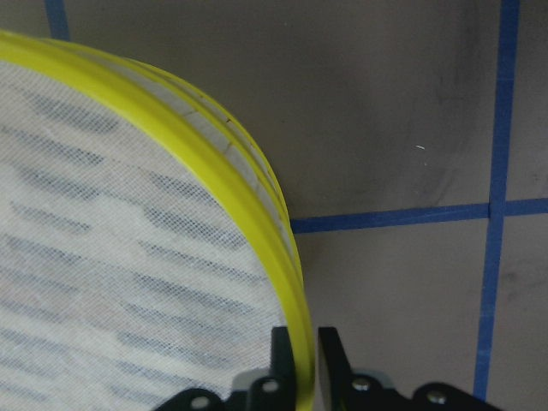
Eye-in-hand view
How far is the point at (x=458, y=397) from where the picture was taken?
Around 4.1 in
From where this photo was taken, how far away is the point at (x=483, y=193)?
Around 9.4 in
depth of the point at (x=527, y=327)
Around 10.4 in
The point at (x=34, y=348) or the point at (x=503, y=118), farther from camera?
The point at (x=503, y=118)
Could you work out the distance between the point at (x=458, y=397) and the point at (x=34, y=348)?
Around 6.7 in
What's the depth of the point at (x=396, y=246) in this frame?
Around 9.7 in
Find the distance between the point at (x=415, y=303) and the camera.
Around 10.2 in
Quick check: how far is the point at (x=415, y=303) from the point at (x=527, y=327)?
Around 3.2 in
